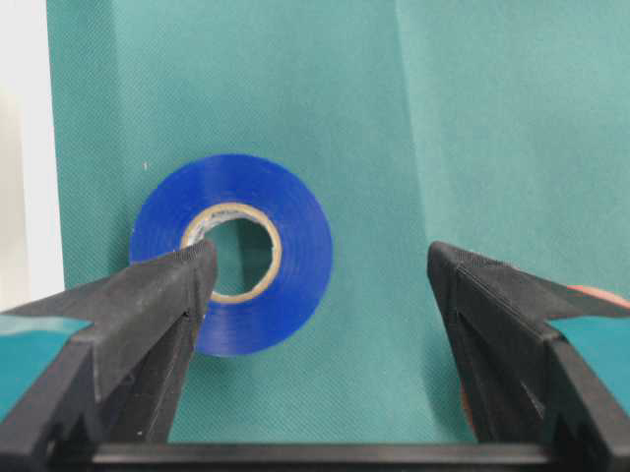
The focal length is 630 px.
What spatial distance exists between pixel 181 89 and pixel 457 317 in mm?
163

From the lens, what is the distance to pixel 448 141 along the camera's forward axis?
0.254 metres

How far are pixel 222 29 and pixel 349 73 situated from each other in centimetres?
5.6

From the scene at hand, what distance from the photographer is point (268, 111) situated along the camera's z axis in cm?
25.6

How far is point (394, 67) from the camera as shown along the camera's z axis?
258mm

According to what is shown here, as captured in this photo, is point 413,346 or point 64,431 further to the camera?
point 413,346

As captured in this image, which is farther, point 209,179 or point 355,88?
point 355,88

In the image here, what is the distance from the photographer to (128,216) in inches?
9.86

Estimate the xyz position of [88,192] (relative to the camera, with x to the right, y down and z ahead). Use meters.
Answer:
(-0.087, -0.016, 0.251)

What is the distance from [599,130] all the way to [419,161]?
0.075 metres

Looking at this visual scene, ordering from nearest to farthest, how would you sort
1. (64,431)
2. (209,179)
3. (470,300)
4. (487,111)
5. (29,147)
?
(64,431) → (470,300) → (29,147) → (209,179) → (487,111)

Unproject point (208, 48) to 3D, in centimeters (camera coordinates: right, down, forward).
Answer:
(-4.0, -7.6, 26.0)

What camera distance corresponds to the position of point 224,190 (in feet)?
0.766

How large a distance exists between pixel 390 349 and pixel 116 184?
0.127 meters

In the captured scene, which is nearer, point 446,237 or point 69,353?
point 69,353

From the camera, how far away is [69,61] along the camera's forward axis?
26.0cm

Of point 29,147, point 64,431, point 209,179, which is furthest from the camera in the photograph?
point 209,179

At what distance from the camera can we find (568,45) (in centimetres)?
25.9

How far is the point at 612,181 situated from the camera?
0.250 meters

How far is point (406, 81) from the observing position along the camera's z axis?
0.258m

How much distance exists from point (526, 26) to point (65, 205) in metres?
0.203

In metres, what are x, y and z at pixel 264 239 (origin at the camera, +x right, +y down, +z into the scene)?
(-0.016, 0.003, 0.248)

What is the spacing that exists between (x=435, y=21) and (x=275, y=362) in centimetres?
15.4
